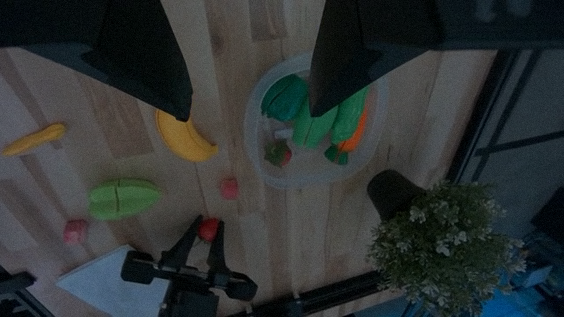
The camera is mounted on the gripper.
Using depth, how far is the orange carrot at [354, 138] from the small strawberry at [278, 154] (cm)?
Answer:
around 10 centimeters
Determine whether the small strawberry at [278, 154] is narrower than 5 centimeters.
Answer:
yep
